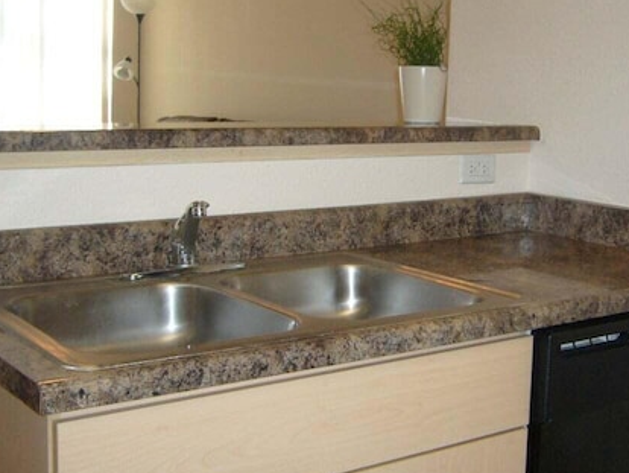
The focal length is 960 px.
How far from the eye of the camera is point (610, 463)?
1713 millimetres

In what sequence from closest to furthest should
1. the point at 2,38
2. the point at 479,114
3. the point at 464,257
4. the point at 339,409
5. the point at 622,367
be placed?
the point at 339,409 → the point at 622,367 → the point at 464,257 → the point at 479,114 → the point at 2,38

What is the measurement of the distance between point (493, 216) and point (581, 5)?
535 millimetres

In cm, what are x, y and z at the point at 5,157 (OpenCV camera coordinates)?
(-52, -13, 163)

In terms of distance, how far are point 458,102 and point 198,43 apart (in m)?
4.97

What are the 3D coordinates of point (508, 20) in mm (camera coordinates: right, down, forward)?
(476, -530, 2335)

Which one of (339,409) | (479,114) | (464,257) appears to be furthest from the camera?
(479,114)

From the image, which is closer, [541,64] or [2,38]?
[541,64]

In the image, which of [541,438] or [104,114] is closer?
[541,438]

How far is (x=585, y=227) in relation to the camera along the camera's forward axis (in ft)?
7.28

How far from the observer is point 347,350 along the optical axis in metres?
1.36

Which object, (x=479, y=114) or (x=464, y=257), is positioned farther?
(x=479, y=114)

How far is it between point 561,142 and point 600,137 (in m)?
0.12

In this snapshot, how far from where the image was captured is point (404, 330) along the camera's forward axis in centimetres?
142

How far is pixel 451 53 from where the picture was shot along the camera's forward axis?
2503mm

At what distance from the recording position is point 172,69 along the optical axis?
7.61 meters

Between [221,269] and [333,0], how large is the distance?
407 centimetres

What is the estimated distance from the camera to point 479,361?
5.05 ft

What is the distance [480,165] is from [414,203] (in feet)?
0.73

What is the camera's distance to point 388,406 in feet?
4.73

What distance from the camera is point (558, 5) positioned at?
2205 mm

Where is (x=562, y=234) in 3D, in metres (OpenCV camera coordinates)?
(0.59, 0.00, 2.28)

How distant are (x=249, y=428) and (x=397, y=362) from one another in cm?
26
